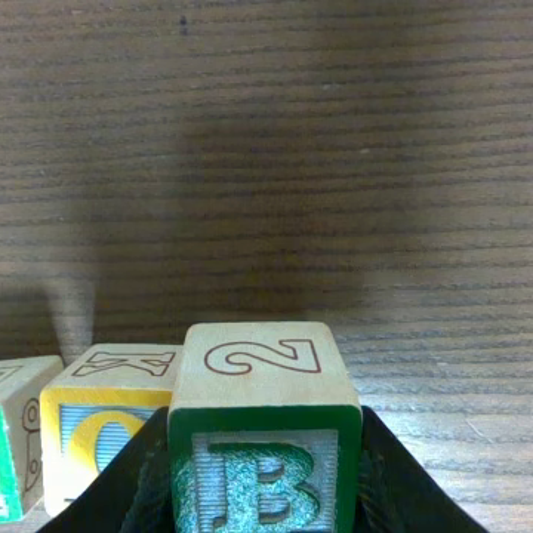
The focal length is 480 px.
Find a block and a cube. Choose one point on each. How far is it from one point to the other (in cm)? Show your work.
Block: at (267, 407), depth ≈ 7.3 cm
Cube: at (108, 391), depth ≈ 9.7 cm
Gap across the image ≈ 3.2 cm
Depth gap = 9.7 - 7.3 = 2.4 cm
Distance = √(gap across the image² + depth gap²) = √(3.2² + 2.4²) = 4.0 cm
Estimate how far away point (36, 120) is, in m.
0.120
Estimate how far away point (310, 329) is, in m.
0.101
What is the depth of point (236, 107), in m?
0.118
